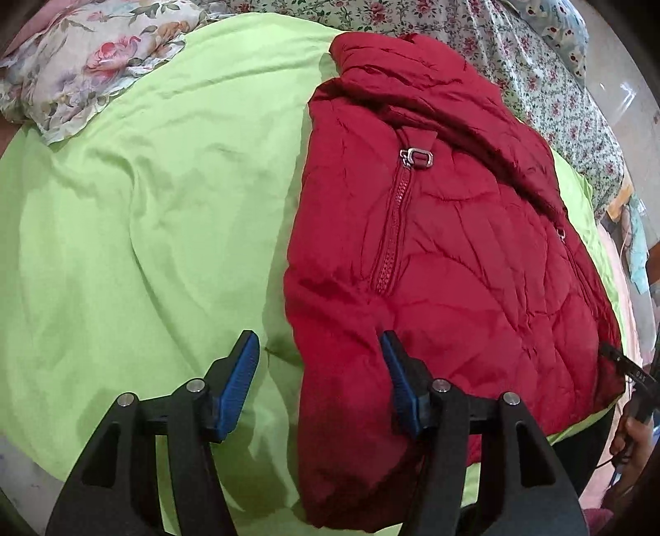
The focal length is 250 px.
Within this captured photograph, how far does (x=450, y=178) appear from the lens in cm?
20.7

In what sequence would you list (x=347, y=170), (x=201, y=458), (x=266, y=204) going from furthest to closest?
1. (x=266, y=204)
2. (x=347, y=170)
3. (x=201, y=458)

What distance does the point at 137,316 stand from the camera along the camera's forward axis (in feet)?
0.416

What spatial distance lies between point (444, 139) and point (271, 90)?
0.207m

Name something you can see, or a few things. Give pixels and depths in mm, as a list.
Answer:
- lime-green bedsheet (144, 231): 149 mm

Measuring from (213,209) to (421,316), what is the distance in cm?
15.5

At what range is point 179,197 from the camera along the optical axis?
16.5 cm

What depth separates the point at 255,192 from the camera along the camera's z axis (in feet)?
0.597

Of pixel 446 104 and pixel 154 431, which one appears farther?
pixel 446 104

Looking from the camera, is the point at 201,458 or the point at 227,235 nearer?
the point at 201,458

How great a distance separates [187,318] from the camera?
13.5 cm

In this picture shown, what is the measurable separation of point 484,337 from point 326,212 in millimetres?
127

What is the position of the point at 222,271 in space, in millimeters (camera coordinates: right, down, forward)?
(-61, 1, 154)

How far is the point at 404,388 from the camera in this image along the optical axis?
77mm

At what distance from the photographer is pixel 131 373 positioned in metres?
0.112

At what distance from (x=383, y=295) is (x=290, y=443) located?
0.334ft

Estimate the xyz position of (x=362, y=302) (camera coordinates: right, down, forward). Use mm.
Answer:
(22, 16, 123)

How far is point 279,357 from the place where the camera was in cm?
13.9
